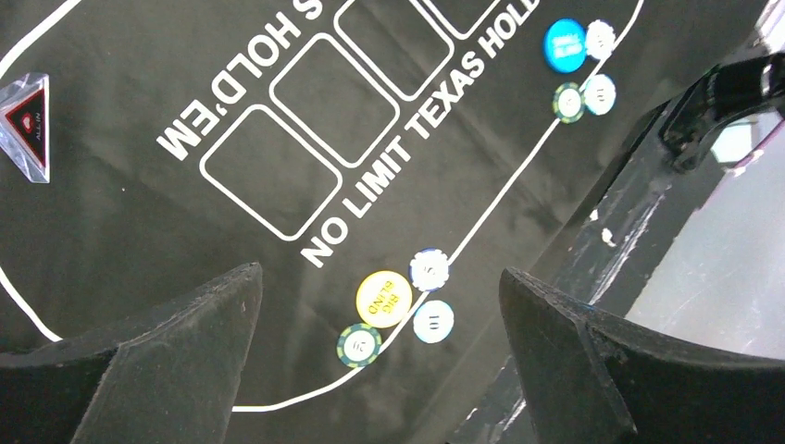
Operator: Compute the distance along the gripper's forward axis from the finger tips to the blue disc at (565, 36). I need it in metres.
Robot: 0.315
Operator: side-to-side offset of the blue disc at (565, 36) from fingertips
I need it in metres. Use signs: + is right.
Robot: +0.181
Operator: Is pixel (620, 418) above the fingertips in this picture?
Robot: No.
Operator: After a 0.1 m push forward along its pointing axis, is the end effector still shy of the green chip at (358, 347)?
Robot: No.
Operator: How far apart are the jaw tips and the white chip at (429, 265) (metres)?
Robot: 0.224
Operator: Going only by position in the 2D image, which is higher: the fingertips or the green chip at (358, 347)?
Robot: The fingertips.
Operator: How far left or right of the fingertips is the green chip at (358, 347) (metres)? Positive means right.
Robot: -0.021
